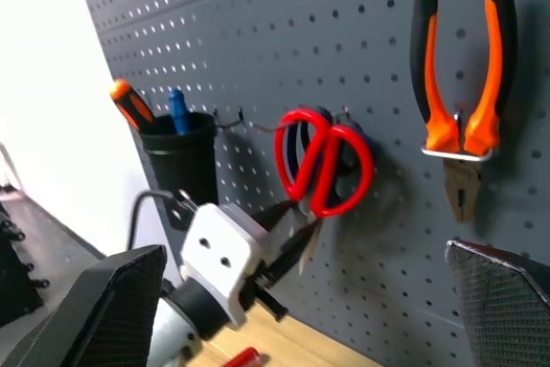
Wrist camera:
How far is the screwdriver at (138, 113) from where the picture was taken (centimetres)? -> 40.4 cm
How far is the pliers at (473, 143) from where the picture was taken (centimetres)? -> 26.3 cm
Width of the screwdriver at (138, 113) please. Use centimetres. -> 2.5 cm
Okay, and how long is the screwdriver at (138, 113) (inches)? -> 2.3 in
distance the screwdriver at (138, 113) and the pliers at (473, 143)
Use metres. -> 0.302 m
